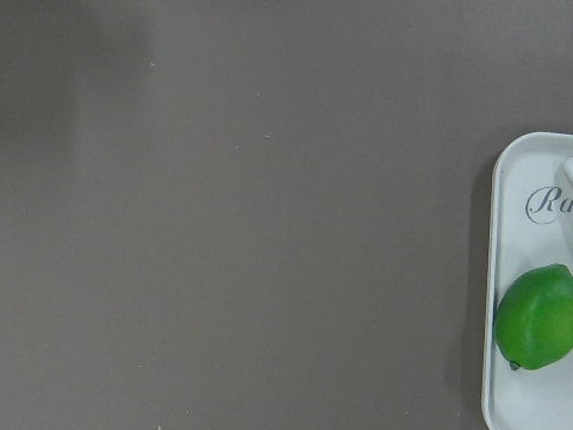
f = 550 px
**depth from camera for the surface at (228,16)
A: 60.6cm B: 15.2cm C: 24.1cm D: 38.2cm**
D

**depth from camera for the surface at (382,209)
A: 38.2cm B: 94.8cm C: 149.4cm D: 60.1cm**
A

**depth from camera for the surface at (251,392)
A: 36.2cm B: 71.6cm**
A

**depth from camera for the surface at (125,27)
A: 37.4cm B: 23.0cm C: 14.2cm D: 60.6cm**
A

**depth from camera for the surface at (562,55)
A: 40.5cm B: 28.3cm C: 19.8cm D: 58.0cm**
A

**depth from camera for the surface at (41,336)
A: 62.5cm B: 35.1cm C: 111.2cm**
B

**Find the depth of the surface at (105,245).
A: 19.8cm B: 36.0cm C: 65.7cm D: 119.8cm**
B

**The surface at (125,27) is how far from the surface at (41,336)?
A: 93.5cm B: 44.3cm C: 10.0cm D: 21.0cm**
D

